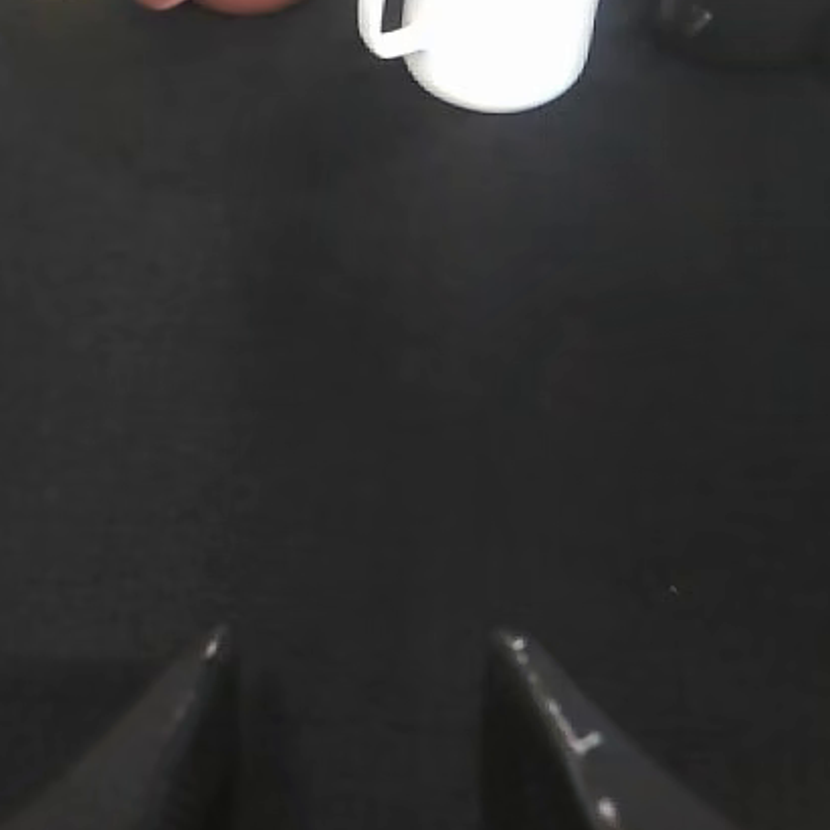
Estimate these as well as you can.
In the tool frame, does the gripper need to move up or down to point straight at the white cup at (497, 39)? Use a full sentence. For pointing at the white cup at (497, 39), the required vertical shift in gripper coordinates is up.
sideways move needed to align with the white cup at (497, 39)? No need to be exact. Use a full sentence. With respect to the gripper tips, the lateral displacement of the white cup at (497, 39) is 6 centimeters right.
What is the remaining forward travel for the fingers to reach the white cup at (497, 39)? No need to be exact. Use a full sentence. Along where the gripper points, the separation between its tips and the white cup at (497, 39) is 35 centimeters.
